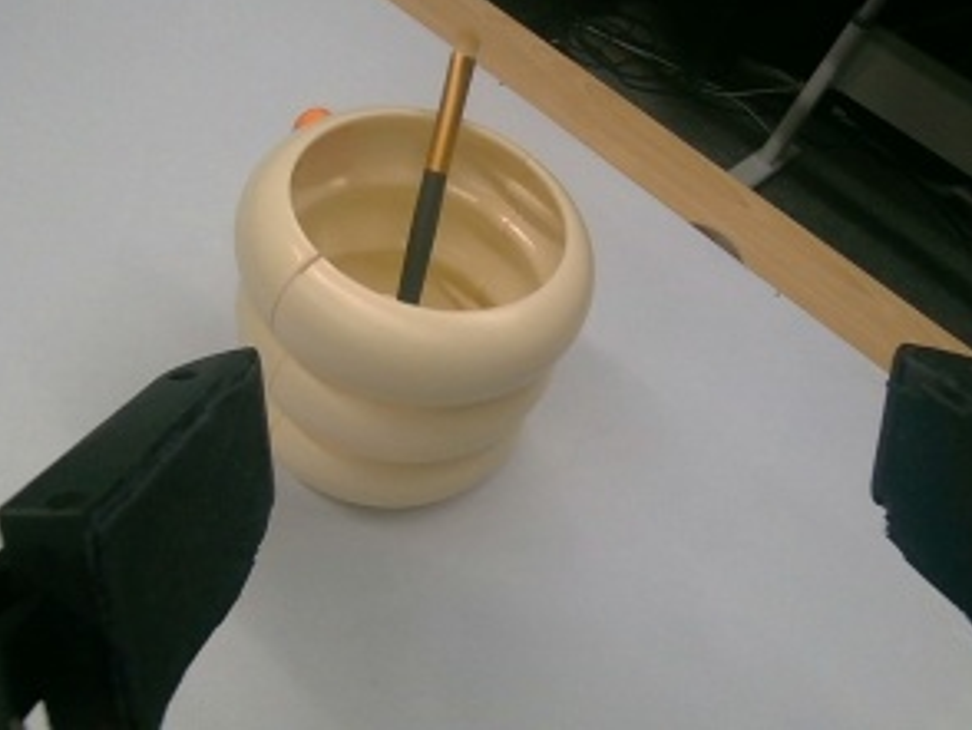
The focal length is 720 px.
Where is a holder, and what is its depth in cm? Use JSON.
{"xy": [414, 335], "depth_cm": 17.7}
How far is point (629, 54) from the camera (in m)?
1.879
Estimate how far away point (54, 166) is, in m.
0.296
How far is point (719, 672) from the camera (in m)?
0.249
